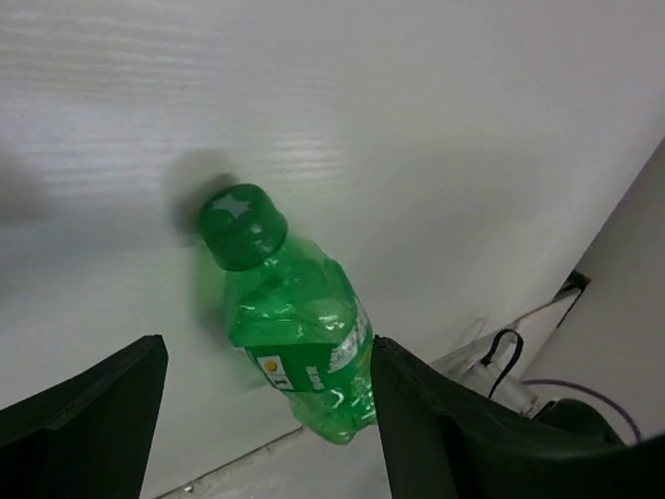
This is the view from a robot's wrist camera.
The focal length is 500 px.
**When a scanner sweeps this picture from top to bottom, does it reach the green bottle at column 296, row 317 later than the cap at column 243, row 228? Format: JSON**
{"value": "yes"}

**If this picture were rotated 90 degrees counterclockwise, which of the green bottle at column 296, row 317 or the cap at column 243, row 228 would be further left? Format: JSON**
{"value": "the cap"}

